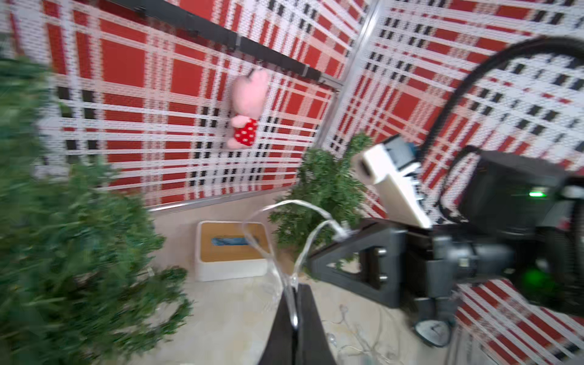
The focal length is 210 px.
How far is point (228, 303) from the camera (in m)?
0.451
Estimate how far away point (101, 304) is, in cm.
20.4
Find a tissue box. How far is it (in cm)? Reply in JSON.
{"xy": [232, 250], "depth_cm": 49.3}
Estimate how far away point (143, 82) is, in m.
0.434
